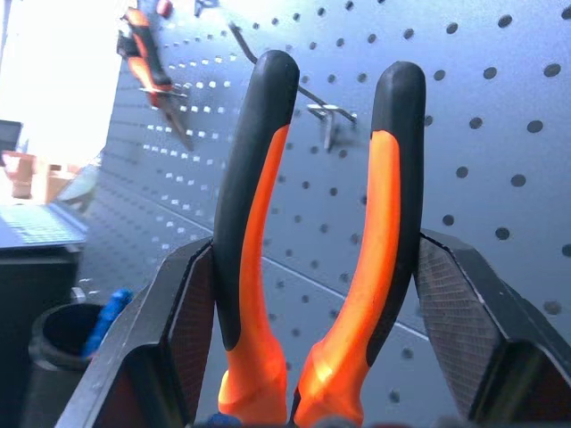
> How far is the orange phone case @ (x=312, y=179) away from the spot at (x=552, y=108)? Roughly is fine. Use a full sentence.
This image doesn't seem to have an orange phone case in it.
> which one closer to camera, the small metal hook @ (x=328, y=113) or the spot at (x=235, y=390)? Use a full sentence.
The small metal hook @ (x=328, y=113) and the spot at (x=235, y=390) differ in depth, and the closer of them is the spot at (x=235, y=390).
